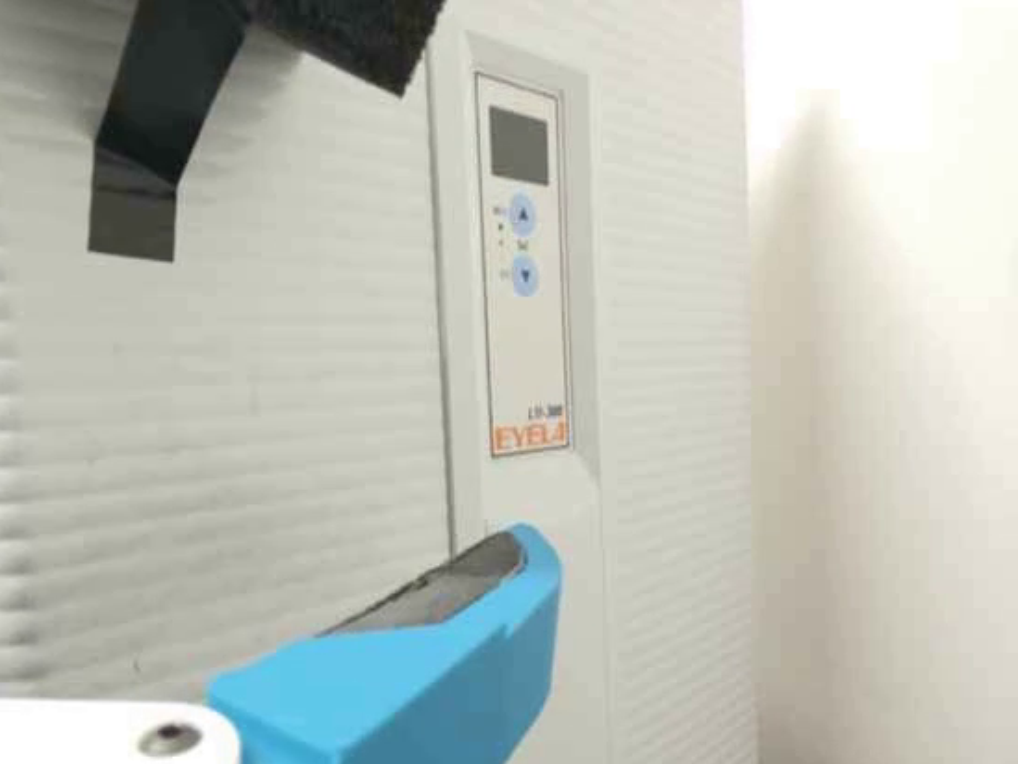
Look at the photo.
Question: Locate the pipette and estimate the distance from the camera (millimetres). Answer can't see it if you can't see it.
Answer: can't see it

